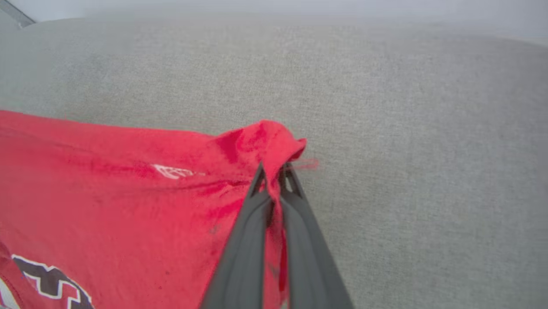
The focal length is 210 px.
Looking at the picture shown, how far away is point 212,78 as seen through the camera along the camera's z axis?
27.7 cm

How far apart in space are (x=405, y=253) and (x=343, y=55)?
231 mm

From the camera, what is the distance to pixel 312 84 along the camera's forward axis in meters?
0.255

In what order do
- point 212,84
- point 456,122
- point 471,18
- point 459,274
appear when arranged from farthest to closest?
point 471,18
point 212,84
point 456,122
point 459,274

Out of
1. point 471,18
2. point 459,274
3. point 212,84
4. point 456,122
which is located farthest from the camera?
point 471,18

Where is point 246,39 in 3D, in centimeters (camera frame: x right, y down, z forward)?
(-3.9, -16.4, 30.1)

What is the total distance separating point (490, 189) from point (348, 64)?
198mm

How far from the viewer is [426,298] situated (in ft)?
0.571

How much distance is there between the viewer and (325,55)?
272 millimetres

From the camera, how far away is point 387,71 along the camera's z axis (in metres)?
0.253

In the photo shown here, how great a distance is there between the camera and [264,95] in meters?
0.257

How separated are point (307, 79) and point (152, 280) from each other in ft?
0.844

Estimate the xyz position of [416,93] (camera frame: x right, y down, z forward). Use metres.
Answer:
(0.162, -0.069, 0.238)

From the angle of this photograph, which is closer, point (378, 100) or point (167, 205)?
point (167, 205)

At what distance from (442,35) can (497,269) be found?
0.909 ft

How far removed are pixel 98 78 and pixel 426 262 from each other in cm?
46.7

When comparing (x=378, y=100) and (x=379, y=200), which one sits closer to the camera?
(x=379, y=200)

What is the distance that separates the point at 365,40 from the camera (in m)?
0.277

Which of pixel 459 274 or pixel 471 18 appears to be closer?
pixel 459 274

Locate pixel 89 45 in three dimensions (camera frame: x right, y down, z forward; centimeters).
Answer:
(-32.1, -18.8, 34.9)

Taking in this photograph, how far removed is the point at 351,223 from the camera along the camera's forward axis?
19.7 cm

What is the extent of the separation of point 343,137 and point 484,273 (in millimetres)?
172

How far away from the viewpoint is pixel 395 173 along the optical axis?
20.8 cm
